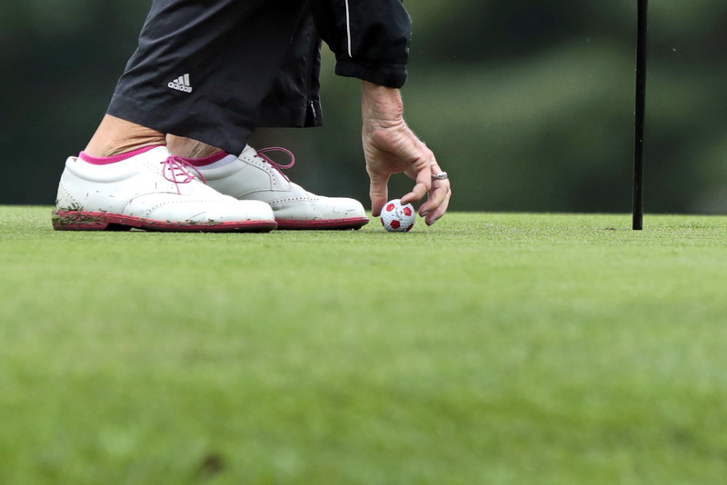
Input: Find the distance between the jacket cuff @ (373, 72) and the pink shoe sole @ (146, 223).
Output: 34 cm
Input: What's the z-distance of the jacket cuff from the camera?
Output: 186 cm
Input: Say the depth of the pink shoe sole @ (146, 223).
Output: 180 cm
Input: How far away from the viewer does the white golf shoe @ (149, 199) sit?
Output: 179 cm
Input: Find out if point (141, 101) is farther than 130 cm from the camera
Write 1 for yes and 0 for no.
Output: 1
